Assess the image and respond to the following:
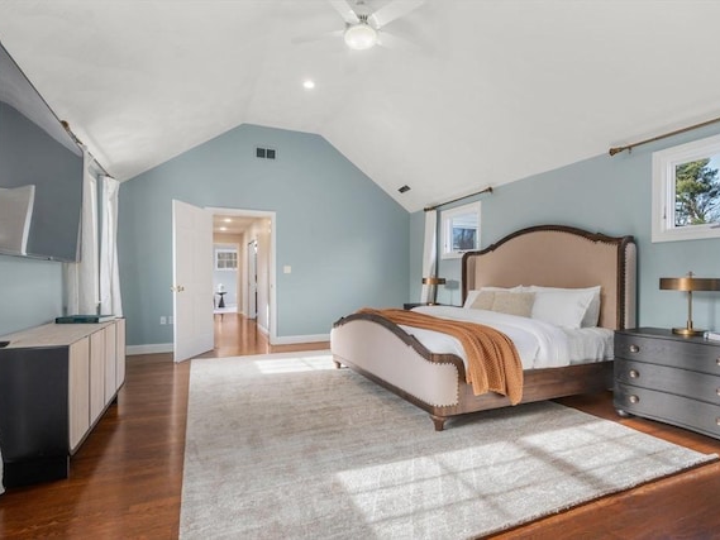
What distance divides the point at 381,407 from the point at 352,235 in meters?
4.05

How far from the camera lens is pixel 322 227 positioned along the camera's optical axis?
6.57 meters

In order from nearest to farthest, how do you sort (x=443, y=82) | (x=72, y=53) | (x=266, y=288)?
(x=72, y=53), (x=443, y=82), (x=266, y=288)

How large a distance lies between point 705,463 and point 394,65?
4.26 metres

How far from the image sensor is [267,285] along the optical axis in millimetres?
6944

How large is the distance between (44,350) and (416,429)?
2.30 metres

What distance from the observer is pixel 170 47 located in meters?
3.02

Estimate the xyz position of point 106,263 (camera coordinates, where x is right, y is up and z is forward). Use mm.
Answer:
(-2900, 72, 4308)

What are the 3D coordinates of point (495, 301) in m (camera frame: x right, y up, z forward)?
(1.50, -0.35, 4.28)

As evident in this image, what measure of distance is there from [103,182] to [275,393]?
338 centimetres

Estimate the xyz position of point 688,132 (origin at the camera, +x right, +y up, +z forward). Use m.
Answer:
(2.71, 1.14, 3.21)

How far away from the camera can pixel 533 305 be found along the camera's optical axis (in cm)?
395

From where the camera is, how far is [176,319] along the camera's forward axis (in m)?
4.80

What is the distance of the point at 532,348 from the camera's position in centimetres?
303

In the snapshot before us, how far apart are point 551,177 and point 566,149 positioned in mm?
401

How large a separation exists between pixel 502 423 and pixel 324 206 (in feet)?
15.2

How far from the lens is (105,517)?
1700 millimetres

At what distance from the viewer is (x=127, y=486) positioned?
1968 millimetres

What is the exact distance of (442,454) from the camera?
2.34m

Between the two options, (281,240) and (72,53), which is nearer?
(72,53)

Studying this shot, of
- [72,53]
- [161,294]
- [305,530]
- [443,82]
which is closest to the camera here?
[305,530]

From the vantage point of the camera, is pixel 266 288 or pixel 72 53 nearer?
pixel 72 53

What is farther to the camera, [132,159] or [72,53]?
[132,159]
